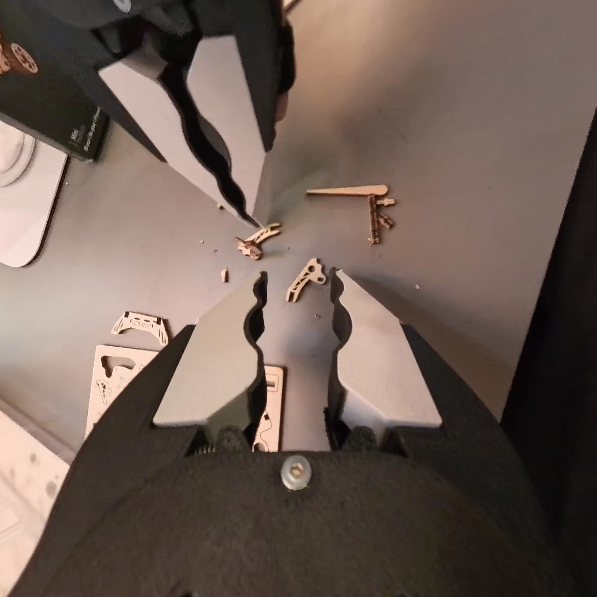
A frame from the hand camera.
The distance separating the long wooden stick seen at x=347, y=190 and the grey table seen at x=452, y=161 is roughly 6.5 centimeters.
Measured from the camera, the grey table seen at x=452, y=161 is 15.5 centimeters away.
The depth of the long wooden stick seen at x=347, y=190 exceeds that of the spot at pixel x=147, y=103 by 5.8 centimeters.
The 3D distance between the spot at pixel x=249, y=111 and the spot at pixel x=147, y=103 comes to 4.5 centimeters.
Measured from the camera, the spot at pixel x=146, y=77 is 10.0 centimeters away.
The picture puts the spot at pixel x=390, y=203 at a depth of 15.8 centimeters.
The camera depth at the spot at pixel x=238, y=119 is 10.8 centimeters.
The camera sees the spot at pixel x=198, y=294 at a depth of 19.4 centimeters.
